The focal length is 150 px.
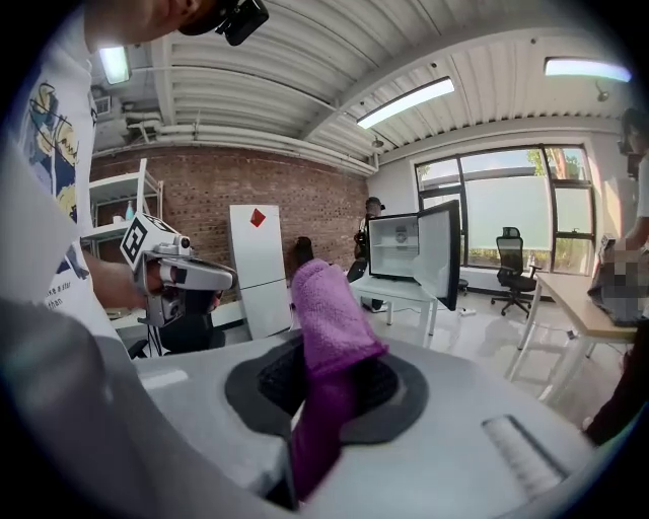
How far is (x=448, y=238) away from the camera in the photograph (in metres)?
0.511

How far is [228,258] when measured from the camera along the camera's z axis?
168.0cm

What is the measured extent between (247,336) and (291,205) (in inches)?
71.85

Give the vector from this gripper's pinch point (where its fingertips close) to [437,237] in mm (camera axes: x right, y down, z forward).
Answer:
(495, -139, 506)

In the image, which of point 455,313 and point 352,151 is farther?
point 352,151

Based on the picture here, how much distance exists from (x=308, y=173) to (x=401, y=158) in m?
1.988

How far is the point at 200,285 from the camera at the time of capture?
0.548 ft

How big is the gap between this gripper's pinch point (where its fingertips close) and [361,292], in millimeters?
898

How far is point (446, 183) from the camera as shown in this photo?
2426 millimetres

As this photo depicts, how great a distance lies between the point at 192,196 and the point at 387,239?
2.124m

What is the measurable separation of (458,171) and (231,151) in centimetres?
374.0

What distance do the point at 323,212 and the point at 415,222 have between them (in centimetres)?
181.7

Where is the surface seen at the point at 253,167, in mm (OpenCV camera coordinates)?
(-1029, -1203, 1792)

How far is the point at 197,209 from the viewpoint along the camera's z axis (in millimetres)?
1411

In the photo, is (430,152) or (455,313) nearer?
(455,313)

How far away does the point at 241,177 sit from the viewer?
171.3 centimetres

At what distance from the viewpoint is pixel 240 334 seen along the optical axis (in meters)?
1.491

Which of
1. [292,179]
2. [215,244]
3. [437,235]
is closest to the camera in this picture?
[437,235]

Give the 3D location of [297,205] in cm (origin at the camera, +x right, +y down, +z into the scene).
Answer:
(-48.5, -79.1, 227.3)

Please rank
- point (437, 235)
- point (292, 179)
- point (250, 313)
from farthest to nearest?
1. point (292, 179)
2. point (250, 313)
3. point (437, 235)

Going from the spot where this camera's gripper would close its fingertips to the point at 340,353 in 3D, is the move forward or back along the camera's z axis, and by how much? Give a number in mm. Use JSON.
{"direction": "back", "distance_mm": 30}

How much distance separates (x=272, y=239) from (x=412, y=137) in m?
3.004

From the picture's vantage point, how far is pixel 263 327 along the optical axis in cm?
141.4

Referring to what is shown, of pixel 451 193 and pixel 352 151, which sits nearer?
pixel 451 193

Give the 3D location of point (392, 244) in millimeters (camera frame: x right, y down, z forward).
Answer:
(493, -93, 1145)

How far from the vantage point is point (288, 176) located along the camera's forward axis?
2.147 m

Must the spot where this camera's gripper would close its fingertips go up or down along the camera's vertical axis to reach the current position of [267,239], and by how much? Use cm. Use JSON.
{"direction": "up", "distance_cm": 22.0}
